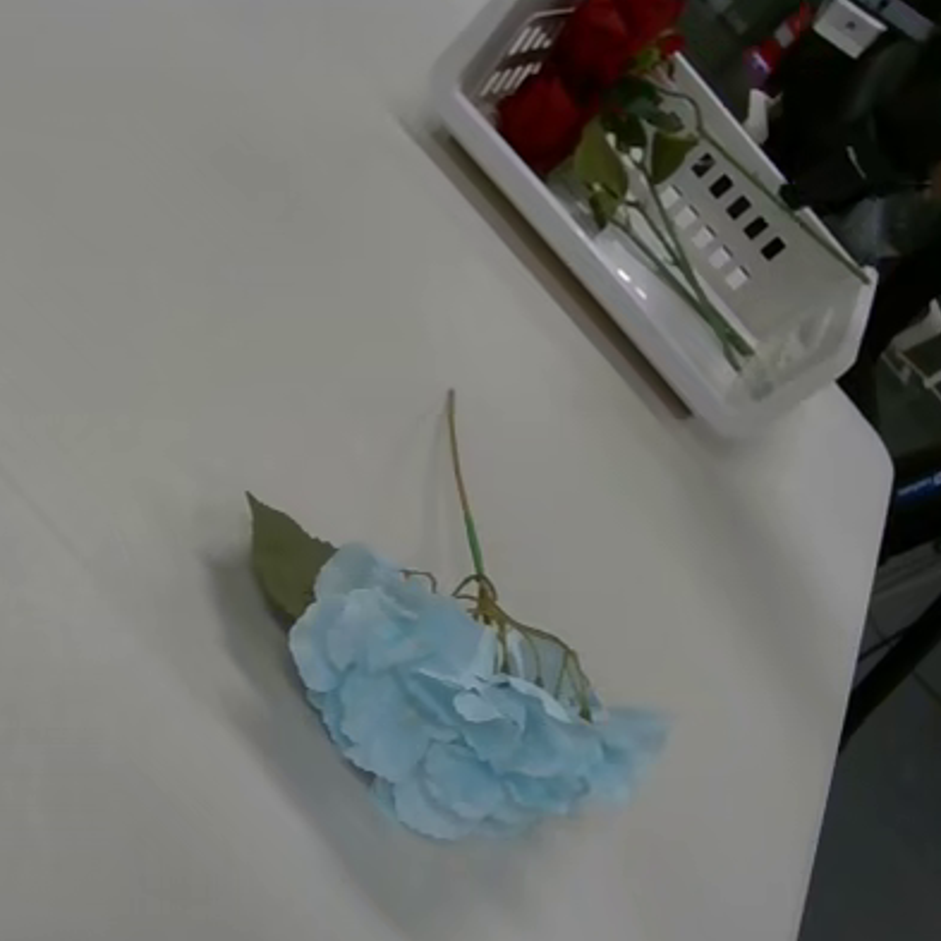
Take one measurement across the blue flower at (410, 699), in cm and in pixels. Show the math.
Real size ≈ 14.0 cm
Endpoints: (292, 631), (588, 803)
Apparent size = √((588 - 292)² + (803 - 631)²) = 342 px
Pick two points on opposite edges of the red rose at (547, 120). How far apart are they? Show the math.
Real size ≈ 6.3 cm
Endpoints: (518, 91), (576, 148)
Apparent size = √((576 - 518)² + (148 - 91)²) = 81 px
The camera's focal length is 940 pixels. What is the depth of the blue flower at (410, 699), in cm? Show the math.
Distance from the camera = focal length × real size / apparent size = 940 × 14.0 / 342 = 38.5 cm
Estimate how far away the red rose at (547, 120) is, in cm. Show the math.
Distance from the camera = focal length × real size / apparent size = 940 × 6.3 / 81 = 73.1 cm
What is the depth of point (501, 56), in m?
0.712
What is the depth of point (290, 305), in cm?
51.3
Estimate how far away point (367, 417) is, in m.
0.507
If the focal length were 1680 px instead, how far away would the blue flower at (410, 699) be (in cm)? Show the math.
Distance from the camera = focal length × real size / apparent size = 1680 × 14.0 / 342 = 68.8 cm
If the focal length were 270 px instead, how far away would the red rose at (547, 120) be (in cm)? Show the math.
Distance from the camera = focal length × real size / apparent size = 270 × 6.3 / 81 = 21.0 cm
